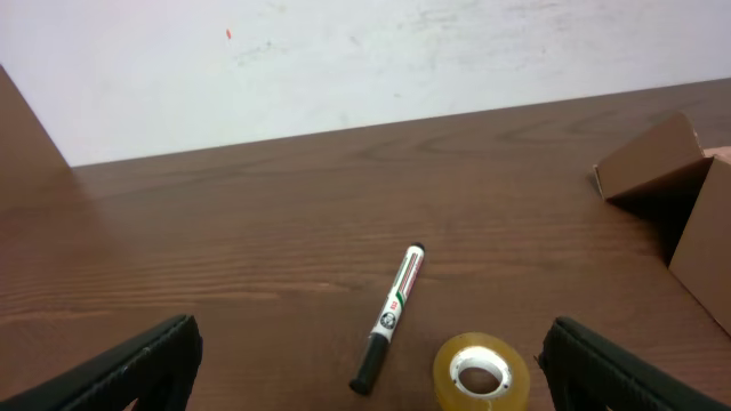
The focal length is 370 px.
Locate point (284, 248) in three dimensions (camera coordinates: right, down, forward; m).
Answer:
(-0.084, 0.043, 0.378)

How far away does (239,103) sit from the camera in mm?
584

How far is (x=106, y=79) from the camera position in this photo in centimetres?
56.5

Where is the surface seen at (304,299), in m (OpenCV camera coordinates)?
(-0.054, 0.079, 0.316)

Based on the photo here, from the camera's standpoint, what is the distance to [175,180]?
1.796 ft

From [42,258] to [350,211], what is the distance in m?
0.364

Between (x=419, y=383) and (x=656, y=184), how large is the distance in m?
0.247

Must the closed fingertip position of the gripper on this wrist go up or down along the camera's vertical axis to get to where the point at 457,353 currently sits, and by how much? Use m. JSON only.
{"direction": "down", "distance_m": 0.059}

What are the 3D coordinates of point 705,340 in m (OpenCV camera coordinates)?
(0.216, 0.086, 0.235)

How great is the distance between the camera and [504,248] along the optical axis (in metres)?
0.332

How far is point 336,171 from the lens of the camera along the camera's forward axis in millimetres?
497

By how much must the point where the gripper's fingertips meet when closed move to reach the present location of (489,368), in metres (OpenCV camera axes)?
(0.077, 0.067, 0.135)

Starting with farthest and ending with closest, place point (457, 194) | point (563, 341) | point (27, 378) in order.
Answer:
1. point (457, 194)
2. point (27, 378)
3. point (563, 341)

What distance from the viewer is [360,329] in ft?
0.925

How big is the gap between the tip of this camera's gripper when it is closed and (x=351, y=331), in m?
0.197

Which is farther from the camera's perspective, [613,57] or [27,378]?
[613,57]

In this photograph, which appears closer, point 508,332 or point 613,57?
point 508,332

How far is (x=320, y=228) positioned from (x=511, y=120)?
1.114ft

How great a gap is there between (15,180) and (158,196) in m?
0.267

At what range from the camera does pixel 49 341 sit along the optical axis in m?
0.317

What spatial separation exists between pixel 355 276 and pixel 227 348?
0.384 ft

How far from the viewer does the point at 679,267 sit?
10.73 inches

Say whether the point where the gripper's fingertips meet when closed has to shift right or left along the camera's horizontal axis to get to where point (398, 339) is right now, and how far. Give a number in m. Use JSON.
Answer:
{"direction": "right", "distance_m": 0.023}

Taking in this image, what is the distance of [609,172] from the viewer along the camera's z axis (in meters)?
0.361

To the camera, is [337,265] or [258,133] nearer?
[337,265]

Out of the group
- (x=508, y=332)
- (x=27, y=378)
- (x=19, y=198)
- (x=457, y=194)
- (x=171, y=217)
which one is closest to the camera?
(x=508, y=332)

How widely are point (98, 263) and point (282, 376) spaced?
0.282 m
